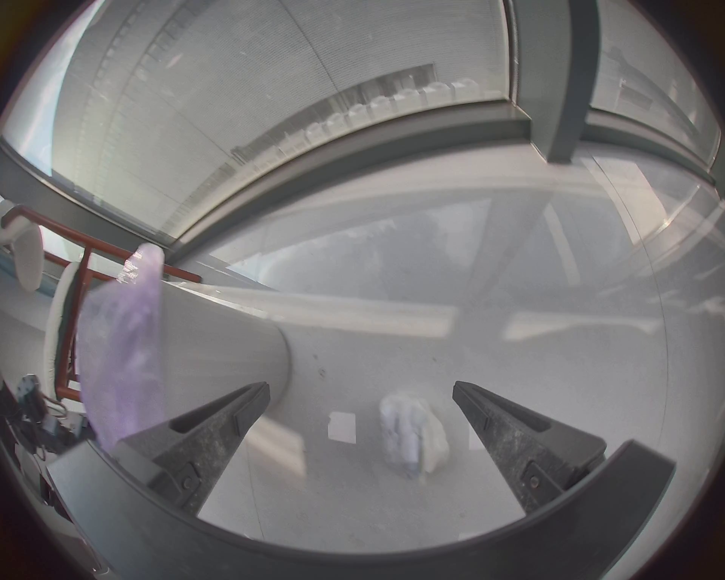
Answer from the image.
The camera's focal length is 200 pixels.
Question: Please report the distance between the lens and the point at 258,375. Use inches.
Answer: 9.8

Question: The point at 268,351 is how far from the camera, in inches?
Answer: 11.2

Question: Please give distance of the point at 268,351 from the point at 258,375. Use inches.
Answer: 1.7

